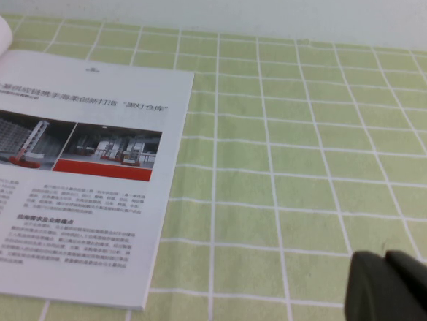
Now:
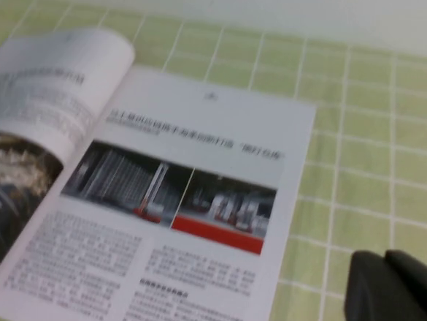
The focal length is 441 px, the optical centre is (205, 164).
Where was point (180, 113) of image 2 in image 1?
[61, 83]
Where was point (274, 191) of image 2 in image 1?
[160, 133]
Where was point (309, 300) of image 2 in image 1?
[200, 211]
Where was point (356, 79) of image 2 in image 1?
[227, 55]
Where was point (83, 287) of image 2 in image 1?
out of view
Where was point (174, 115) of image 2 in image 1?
[54, 85]
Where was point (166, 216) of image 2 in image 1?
[47, 161]
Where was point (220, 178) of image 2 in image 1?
[104, 127]
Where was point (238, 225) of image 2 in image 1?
[125, 161]
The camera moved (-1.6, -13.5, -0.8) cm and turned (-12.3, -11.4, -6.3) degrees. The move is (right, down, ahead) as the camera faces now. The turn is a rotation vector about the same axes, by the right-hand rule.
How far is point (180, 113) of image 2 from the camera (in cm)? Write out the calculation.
In image 1: (61, 83)
Lens distortion: small
Corrected for the turn = (61, 83) rotated by (12.3, 11.4, 6.3) degrees = (162, -26)
Disparity in y = -26 - 113 = -139 px
Pixels from centre = -26 - 164 = -190 px
Depth = (focal length * move down - pixels from centre * move ahead) / disparity = (441 * (-13.5) - (-190) * (-0.8)) / (-139) = (-5953.5 - 152) / (-139) = -6105.5 / (-139) = 43.9 cm
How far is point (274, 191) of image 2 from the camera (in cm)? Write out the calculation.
In image 1: (160, 133)
Lens distortion: small
Corrected for the turn = (160, 133) rotated by (12.3, 11.4, 6.3) degrees = (257, 35)
Disparity in y = 35 - 191 = -156 px
Pixels from centre = 35 - 164 = -129 px
Depth = (focal length * move down - pixels from centre * move ahead) / disparity = (441 * (-13.5) - (-129) * (-0.8)) / (-156) = (-5953.5 - 103.2) / (-156) = -6056.7 / (-156) = 38.8 cm
